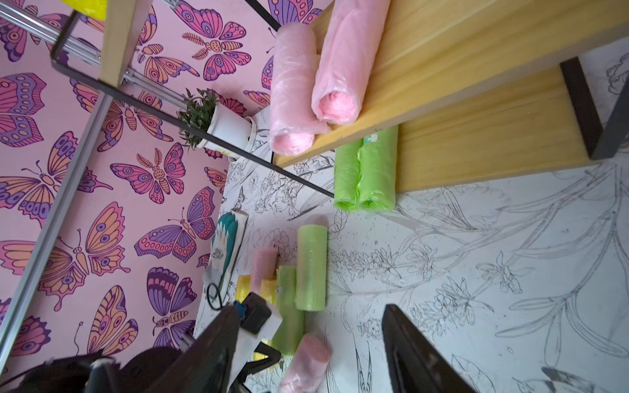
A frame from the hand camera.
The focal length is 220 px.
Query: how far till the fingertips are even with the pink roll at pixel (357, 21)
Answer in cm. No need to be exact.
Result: Approx. 16 cm
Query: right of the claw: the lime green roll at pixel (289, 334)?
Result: No
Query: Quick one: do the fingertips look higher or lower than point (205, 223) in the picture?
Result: Lower
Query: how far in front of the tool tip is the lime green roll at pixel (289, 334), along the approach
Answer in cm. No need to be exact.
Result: Approx. 17 cm
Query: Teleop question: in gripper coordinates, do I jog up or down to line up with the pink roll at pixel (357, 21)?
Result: Up
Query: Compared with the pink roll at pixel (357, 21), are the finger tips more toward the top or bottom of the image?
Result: Bottom
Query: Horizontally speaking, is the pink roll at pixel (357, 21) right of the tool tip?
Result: Yes
